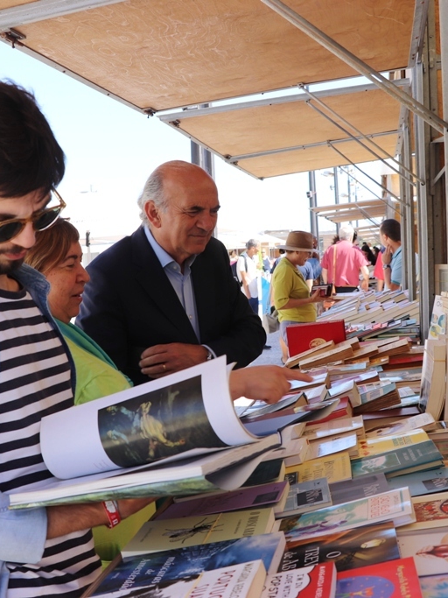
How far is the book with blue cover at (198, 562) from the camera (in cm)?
96.9
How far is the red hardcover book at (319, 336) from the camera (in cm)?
329.9
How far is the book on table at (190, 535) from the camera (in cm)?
109.1
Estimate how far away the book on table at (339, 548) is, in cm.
98.6
